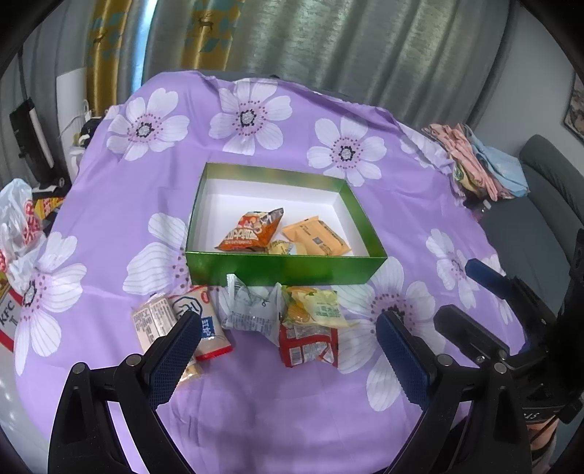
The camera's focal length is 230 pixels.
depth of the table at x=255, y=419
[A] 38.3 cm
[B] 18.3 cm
B
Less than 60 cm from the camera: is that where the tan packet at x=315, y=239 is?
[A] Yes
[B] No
A
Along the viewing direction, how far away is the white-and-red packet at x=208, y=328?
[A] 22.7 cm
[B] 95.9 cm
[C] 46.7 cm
A
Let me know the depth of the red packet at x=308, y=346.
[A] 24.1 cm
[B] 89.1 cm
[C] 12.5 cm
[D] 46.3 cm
A
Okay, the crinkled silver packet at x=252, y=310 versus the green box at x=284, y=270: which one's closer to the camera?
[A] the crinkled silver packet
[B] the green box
A
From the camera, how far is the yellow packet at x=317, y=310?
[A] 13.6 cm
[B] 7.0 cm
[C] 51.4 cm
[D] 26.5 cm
D
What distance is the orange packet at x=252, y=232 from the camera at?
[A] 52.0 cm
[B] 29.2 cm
B
